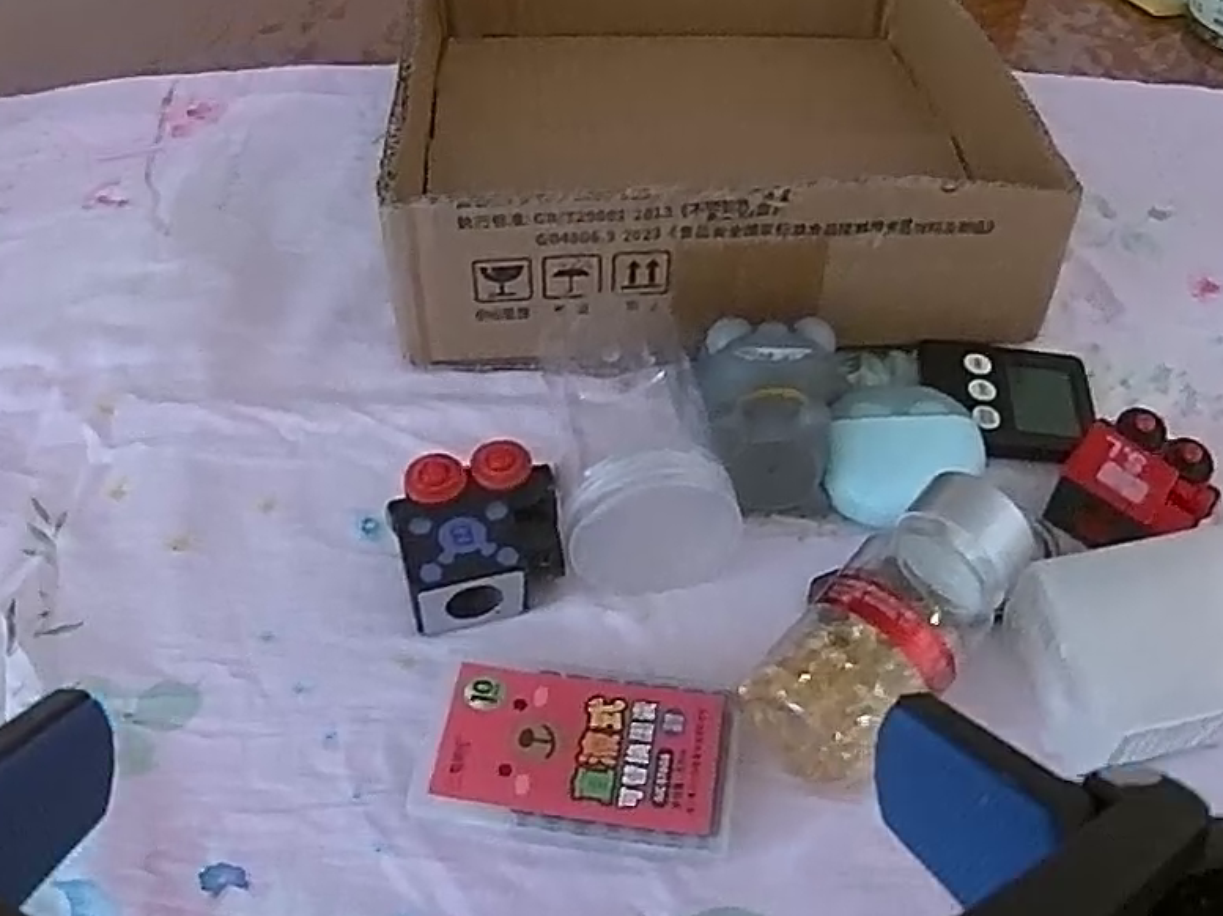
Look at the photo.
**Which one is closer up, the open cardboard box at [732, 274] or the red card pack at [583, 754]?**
red card pack

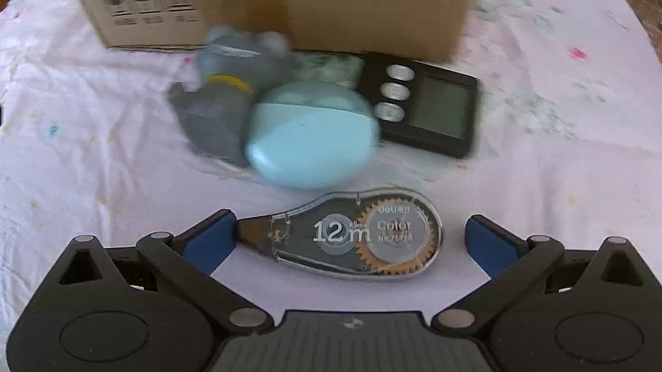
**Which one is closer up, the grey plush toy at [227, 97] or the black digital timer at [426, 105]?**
grey plush toy

